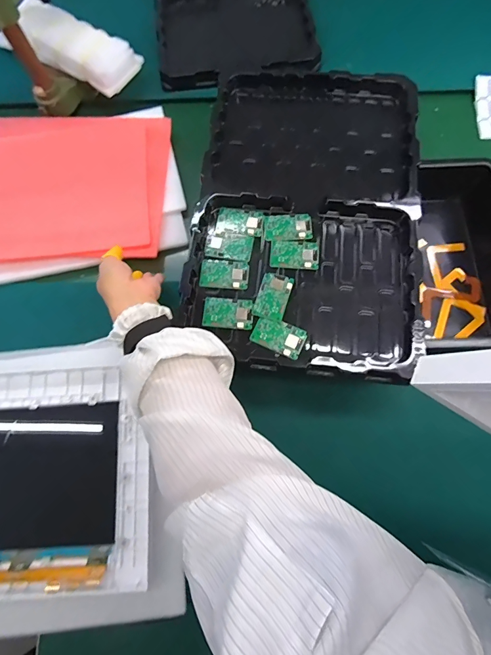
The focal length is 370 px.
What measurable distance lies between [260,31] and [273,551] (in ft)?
2.867

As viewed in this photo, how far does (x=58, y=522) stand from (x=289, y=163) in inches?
22.76

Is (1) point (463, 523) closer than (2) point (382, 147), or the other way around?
(1) point (463, 523)

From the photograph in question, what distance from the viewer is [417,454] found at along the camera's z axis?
47.0 cm

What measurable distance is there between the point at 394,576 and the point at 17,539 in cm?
43.2

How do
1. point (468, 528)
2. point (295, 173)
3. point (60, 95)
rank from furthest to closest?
1. point (60, 95)
2. point (295, 173)
3. point (468, 528)

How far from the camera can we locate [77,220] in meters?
0.595

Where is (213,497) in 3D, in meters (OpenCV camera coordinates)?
(-0.023, 0.122, 0.264)

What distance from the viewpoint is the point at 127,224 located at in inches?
24.03

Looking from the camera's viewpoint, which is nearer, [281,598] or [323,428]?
[281,598]

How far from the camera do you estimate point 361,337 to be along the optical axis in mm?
469

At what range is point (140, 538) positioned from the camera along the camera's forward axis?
42.6cm

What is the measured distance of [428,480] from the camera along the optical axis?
458 millimetres

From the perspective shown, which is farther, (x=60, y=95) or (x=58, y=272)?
(x=60, y=95)

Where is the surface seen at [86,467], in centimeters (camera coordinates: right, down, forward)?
(-21.8, 19.2, 50.7)

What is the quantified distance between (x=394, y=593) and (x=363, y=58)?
3.476 feet

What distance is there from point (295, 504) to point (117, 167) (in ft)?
1.950

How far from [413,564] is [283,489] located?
10.9 centimetres

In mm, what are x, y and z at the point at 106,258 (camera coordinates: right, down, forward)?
(-179, -89, 477)

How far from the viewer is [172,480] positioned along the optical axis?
0.293 meters

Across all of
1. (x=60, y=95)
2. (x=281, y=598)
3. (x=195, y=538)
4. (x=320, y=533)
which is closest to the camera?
(x=281, y=598)

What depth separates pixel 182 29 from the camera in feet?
2.341

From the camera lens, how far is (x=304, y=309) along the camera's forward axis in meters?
0.480
